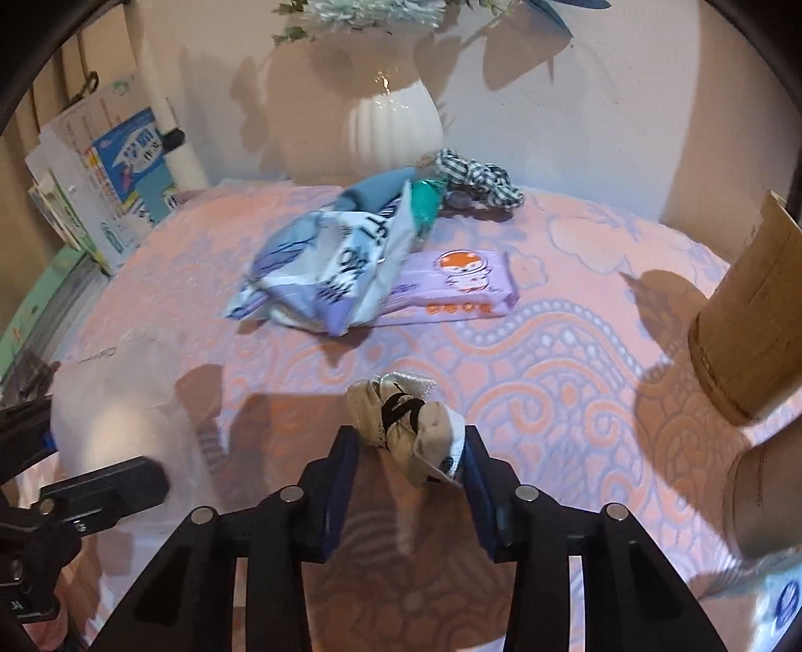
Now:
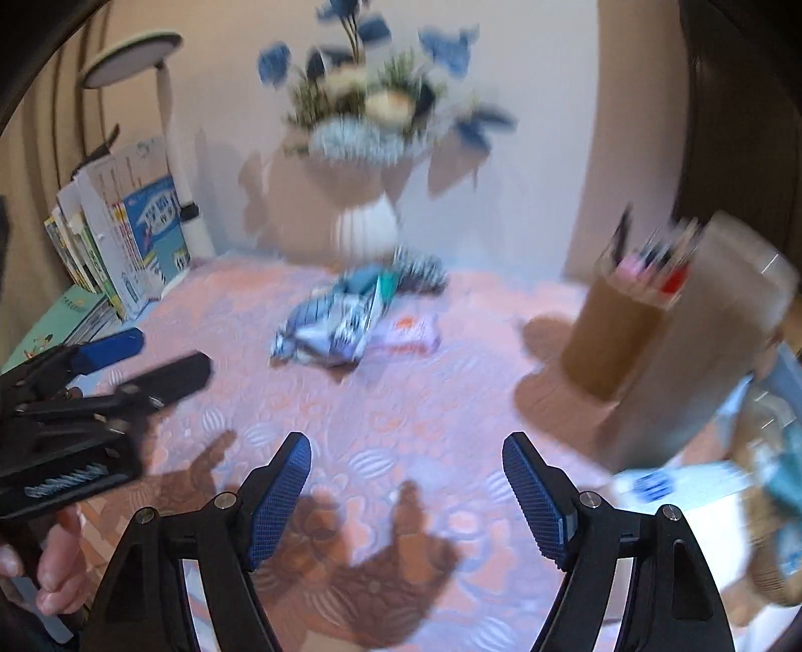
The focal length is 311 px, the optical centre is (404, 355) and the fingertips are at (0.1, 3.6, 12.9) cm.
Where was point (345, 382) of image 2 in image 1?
[346, 365]
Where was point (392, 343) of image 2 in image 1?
[432, 295]
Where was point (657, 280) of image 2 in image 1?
out of view
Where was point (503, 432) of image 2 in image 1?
[616, 482]
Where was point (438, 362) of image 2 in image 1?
[511, 335]
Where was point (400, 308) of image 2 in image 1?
[447, 235]
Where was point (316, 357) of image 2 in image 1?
[297, 319]
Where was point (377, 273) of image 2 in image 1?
[405, 179]
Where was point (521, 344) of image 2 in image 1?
[638, 311]
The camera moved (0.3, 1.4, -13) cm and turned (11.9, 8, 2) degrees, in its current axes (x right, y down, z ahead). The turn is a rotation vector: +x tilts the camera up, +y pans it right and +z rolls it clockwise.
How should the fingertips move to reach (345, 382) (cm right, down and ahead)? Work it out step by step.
Match in image 1: (346, 365)
Lens distortion: small
With the camera's turn undone = (346, 365) rotated by (-11.9, -8, -2) degrees = (298, 436)
Shift in y = 436 - 382 = 54 px
Pixels from centre = 436 - 355 = 81 px
Depth = (focal length * move down - pixels from centre * move ahead) / shift = (311 * 1.4 - 81 * (-13)) / 54 = (435.4 - (-1053)) / 54 = 1488.4 / 54 = 27.6 cm
Right of the camera = (x - centre x) * depth / focal length = (345 - 404) * 27.6 / 311 = -5.2 cm
Down from the camera = (y - centre y) * depth / focal length = (382 - 355) * 27.6 / 311 = 2.4 cm
From the fingertips = (right, down, depth) - fingertips = (-5.2, 2.4, 27.6) - (0.1, 3.6, 12.9) = (-5.3, -1.2, 14.7) cm
Between the fingers? no
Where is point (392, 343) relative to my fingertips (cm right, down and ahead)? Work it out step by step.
Match in image 1: (432, 295)
Lens distortion: small
With the camera's turn undone = (432, 295) rotated by (-11.9, -8, -2) degrees = (387, 360)
Shift in y = 360 - 343 = 17 px
Pixels from centre = 360 - 355 = 5 px
Depth = (focal length * move down - pixels from centre * move ahead) / shift = (311 * 1.4 - 5 * (-13)) / 17 = (435.4 - (-65)) / 17 = 500.4 / 17 = 29.4 cm
Right of the camera = (x - centre x) * depth / focal length = (392 - 404) * 29.4 / 311 = -1.1 cm
Down from the camera = (y - centre y) * depth / focal length = (343 - 355) * 29.4 / 311 = -1.1 cm
From the fingertips = (right, down, depth) - fingertips = (-1.1, -1.1, 29.4) - (0.1, 3.6, 12.9) = (-1.2, -4.7, 16.5) cm
Between the fingers? no
